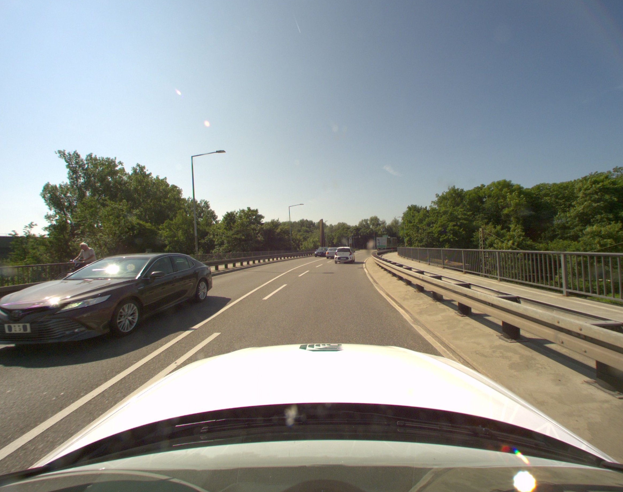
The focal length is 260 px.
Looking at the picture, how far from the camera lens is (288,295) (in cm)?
846

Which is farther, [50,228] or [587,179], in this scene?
[587,179]

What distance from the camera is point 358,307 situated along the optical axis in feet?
21.6

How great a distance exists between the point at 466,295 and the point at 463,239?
200 ft

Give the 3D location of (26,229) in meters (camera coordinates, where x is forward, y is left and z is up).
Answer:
(59.79, 64.06, 3.59)

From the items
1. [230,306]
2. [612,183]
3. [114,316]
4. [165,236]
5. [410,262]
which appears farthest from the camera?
[612,183]

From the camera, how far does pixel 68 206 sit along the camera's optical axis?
58124 millimetres

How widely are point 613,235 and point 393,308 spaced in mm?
54963

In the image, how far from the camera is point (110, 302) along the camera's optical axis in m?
4.89

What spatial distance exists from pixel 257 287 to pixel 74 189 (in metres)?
73.9

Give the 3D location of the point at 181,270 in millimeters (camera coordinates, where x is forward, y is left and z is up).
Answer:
(6958, 3440, -629)

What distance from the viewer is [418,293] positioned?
7.46m

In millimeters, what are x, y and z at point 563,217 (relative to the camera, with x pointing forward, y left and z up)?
(56166, -55883, 6232)

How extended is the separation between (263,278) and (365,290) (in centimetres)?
610

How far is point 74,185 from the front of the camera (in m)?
60.4

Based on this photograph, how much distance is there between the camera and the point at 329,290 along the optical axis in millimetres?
9166

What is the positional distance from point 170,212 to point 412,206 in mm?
67614

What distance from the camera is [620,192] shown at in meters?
50.6

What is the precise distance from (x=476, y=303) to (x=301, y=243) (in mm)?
53788

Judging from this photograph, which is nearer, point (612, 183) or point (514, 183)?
point (612, 183)

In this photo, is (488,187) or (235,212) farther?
(488,187)

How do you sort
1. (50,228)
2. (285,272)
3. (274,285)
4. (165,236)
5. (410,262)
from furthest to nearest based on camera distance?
(165,236)
(50,228)
(410,262)
(285,272)
(274,285)

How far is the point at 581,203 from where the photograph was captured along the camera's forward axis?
5538 centimetres
